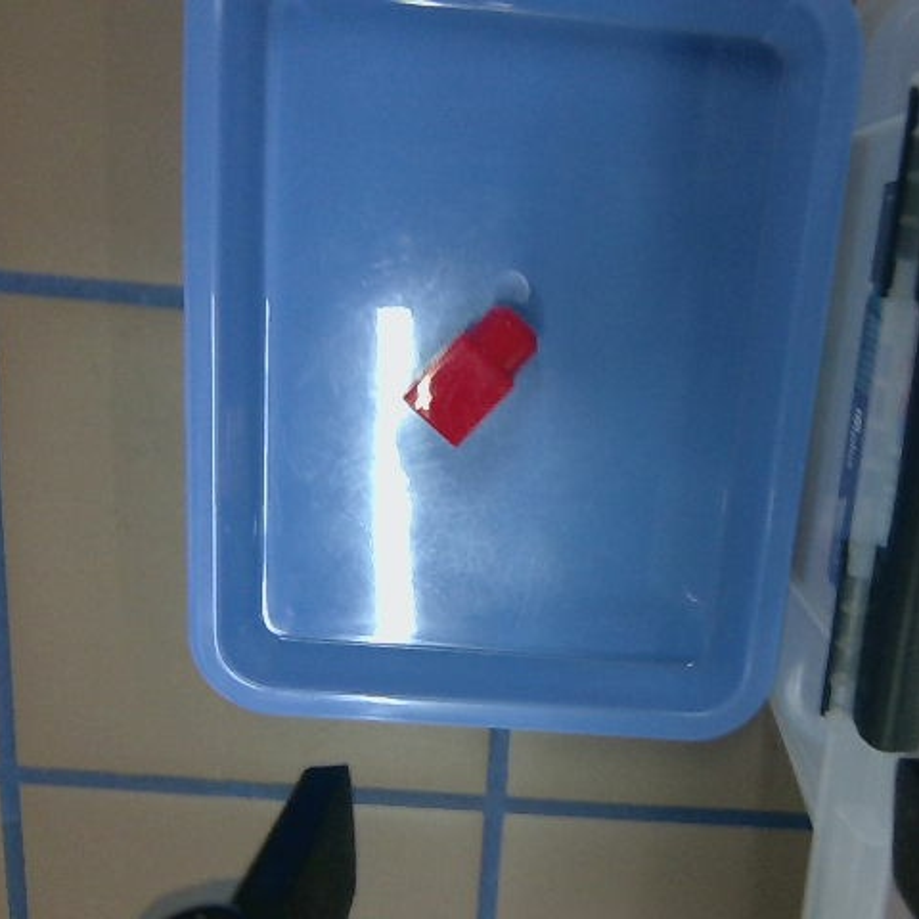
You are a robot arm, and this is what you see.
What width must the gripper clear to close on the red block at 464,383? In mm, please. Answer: 29 millimetres.
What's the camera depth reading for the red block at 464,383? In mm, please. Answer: 350 millimetres.
